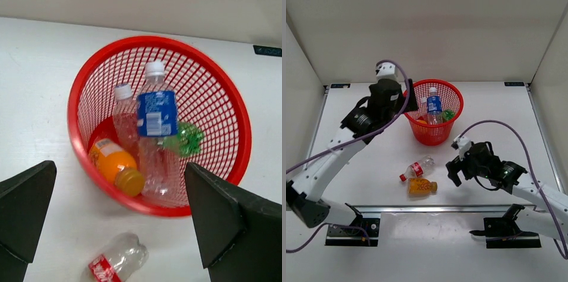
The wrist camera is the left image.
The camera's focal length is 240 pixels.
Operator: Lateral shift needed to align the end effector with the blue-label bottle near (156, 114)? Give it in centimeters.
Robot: right: 4.9 centimeters
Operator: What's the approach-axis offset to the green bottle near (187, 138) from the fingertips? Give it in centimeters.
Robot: 19.0 centimeters
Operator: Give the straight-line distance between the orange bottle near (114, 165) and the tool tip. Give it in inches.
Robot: 9.3 inches
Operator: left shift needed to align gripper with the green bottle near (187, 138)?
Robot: nope
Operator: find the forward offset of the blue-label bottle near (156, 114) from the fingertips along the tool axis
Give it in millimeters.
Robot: 181 millimeters
